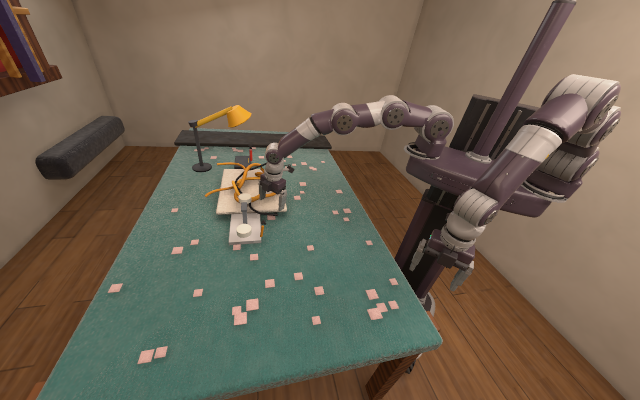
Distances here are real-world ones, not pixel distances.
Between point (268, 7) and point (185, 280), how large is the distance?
2913 millimetres

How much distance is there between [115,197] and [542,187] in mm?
2966

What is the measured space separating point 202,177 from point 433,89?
2677mm

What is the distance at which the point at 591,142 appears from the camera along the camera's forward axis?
0.541 meters

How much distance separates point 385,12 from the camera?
9.153 ft

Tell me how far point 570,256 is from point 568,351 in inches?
24.20

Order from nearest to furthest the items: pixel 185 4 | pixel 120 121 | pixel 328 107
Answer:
1. pixel 185 4
2. pixel 120 121
3. pixel 328 107

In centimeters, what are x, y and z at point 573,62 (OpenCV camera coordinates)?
(163.5, -88.7, 152.2)

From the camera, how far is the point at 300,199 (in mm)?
1187

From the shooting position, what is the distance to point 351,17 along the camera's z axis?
2.742 metres

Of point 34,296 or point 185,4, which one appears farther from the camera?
point 185,4

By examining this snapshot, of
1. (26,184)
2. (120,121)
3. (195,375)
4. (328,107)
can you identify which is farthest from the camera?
(328,107)

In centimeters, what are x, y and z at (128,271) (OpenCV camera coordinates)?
(-61.4, 22.9, 75.6)

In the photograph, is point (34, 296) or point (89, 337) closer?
point (89, 337)

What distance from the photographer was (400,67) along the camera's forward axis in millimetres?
3201

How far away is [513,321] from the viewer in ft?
5.465

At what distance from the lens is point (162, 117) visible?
290.1 cm

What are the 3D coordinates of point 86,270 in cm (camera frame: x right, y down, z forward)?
(-155.3, 46.9, 156.9)

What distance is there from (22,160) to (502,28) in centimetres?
379.0

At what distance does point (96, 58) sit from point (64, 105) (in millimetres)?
759

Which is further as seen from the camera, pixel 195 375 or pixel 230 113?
pixel 230 113

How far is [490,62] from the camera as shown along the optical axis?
205.1cm

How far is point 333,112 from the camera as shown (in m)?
0.763
